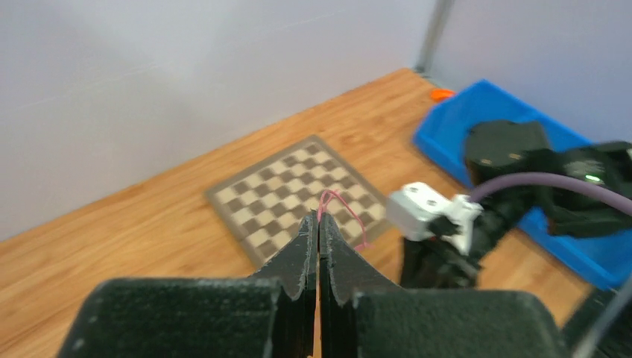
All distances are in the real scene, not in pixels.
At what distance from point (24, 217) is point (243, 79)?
0.478 m

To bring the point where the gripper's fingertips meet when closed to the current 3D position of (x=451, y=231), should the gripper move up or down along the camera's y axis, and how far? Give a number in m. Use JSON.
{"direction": "down", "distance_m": 0.024}

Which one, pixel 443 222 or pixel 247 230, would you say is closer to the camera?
pixel 443 222

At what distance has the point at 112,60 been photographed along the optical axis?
50.1 centimetres

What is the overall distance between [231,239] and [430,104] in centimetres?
64.6

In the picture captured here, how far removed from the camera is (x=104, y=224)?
0.618m

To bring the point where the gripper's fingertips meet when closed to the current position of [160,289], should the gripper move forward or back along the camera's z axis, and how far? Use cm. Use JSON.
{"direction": "back", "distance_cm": 11.5}

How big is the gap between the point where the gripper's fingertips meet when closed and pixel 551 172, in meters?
0.237

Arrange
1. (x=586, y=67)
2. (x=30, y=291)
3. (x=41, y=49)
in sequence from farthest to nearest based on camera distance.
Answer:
(x=586, y=67) → (x=30, y=291) → (x=41, y=49)

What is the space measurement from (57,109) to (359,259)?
0.603m

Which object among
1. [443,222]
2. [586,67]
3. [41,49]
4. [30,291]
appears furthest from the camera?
[586,67]

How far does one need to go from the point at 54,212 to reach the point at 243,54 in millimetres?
474

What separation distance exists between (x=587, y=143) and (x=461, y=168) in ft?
0.878

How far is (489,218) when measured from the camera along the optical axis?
311mm

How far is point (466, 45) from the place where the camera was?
2.973ft

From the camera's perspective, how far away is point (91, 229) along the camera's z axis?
0.609 meters

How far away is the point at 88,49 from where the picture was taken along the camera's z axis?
47.2cm

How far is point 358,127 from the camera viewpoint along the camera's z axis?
0.827 m

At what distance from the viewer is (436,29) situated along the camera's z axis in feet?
3.099

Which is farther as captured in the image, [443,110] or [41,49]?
[443,110]

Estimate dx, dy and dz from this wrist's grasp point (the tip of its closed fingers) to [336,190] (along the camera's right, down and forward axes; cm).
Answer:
(3.2, 0.0, 52.0)

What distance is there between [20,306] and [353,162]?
65.8cm

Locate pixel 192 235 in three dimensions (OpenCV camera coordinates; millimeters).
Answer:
(-247, 102, 615)

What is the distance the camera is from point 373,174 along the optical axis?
0.734m

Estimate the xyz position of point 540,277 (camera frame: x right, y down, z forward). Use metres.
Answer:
(0.413, 0.179, 0.602)

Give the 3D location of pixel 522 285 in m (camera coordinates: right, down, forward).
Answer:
(0.371, 0.191, 0.590)

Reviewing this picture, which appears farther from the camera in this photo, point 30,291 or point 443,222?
point 30,291
